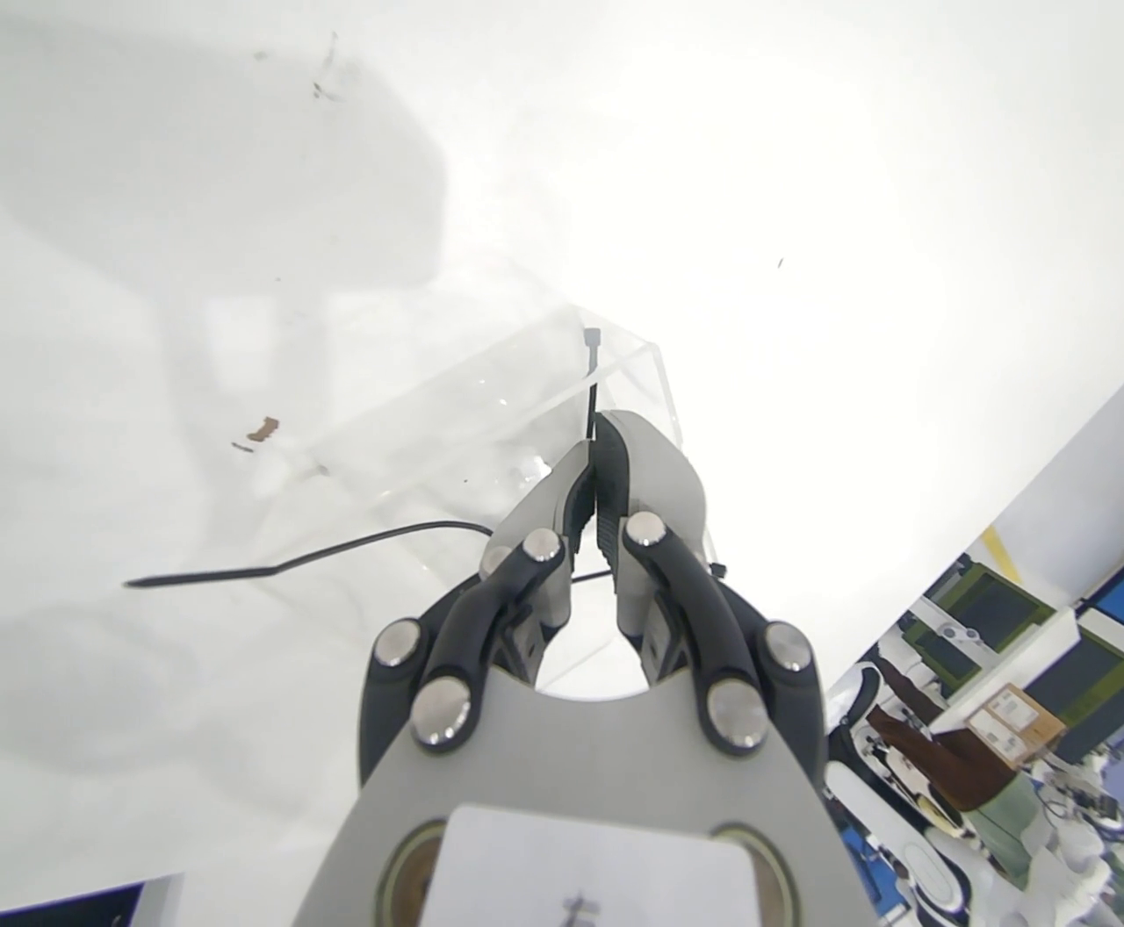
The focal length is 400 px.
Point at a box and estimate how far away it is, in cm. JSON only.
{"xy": [1012, 722], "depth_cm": 136.9}
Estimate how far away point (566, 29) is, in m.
0.089
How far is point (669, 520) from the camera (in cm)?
8.5
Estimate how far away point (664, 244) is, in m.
0.121
